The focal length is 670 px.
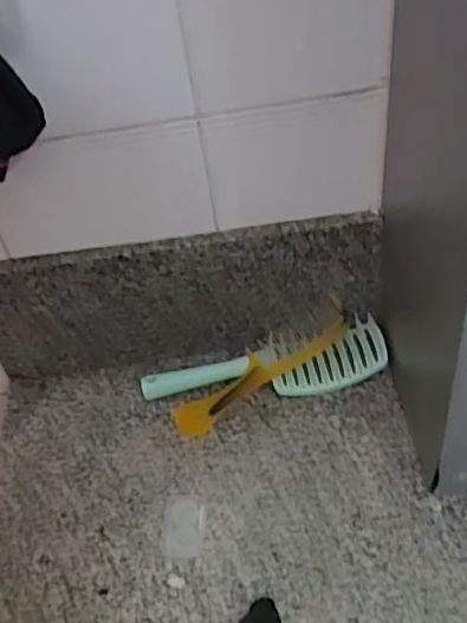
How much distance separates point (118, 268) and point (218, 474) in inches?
8.62

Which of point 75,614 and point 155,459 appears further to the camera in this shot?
point 155,459

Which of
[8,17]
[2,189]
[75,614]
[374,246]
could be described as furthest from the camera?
[374,246]

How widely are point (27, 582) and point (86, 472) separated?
4.58 inches

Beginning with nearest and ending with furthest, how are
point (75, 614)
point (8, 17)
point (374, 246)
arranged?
1. point (8, 17)
2. point (75, 614)
3. point (374, 246)

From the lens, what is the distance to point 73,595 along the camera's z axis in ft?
1.824

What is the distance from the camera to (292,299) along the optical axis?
0.706 meters

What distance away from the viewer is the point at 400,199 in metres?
0.673

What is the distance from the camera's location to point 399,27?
55.0 centimetres

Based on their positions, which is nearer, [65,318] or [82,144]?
[82,144]

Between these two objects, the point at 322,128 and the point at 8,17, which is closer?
the point at 8,17

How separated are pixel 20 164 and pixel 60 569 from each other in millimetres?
346

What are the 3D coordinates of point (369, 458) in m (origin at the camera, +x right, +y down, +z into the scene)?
(0.129, 0.140, 0.626)

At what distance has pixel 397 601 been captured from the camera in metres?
0.524

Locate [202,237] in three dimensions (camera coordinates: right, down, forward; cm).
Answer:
(-2.9, -6.9, 65.0)

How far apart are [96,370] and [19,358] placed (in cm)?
8.0

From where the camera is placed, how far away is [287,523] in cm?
58.5

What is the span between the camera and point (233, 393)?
683 mm

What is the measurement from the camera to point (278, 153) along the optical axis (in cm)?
63.1

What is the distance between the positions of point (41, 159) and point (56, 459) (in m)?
0.284

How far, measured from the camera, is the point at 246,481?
0.620m

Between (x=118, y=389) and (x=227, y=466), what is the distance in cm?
15.6

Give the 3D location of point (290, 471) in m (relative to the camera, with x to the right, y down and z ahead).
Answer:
(0.054, 0.152, 0.624)
